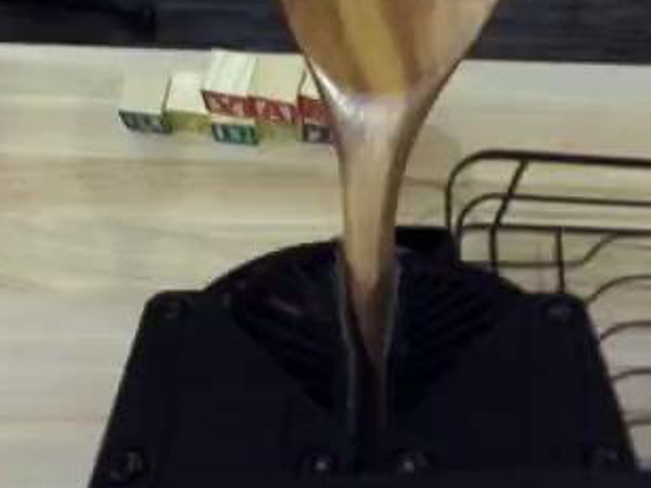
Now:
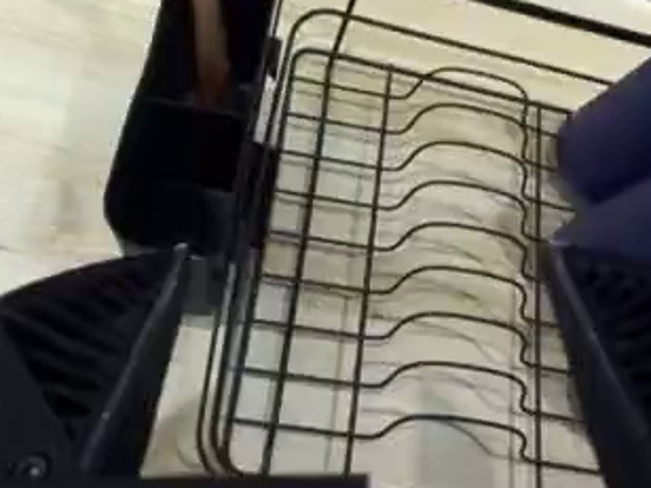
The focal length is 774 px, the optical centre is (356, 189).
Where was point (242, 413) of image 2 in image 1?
out of view
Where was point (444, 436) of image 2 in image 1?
out of view
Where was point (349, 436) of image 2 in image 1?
out of view
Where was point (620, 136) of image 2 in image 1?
out of view
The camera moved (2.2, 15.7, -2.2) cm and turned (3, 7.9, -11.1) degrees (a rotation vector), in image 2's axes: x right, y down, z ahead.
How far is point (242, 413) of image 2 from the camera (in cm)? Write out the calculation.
Match in image 1: out of view, so can't triangulate
Estimated depth ≈ 42.0 cm
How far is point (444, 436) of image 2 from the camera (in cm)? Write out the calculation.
Match in image 1: out of view, so can't triangulate
Estimated depth ≈ 44.4 cm
